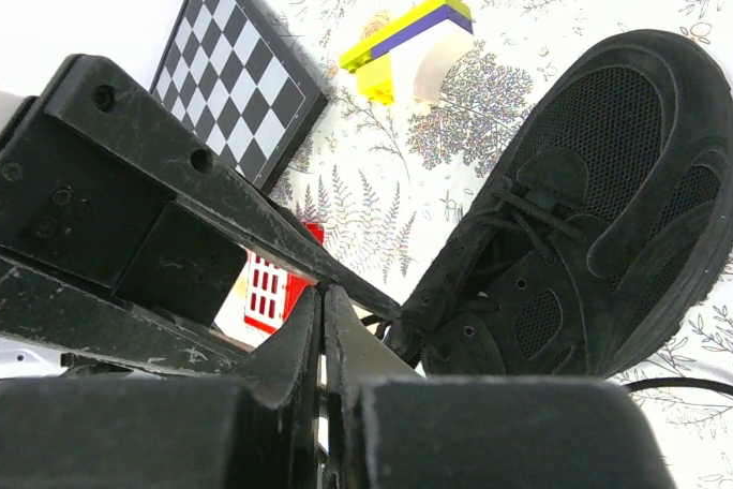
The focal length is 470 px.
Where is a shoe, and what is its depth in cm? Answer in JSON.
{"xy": [579, 261], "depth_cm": 19.3}
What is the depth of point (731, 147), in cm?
18.7
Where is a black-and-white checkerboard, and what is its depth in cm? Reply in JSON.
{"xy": [236, 86], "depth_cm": 48.6}
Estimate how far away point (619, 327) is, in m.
0.200
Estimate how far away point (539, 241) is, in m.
0.195
